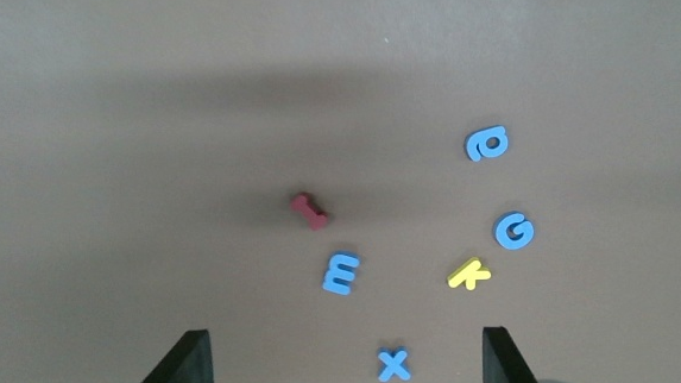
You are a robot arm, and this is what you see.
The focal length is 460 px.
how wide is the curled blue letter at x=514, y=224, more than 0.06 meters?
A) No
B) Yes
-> A
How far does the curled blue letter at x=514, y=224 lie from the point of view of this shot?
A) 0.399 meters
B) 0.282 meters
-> A
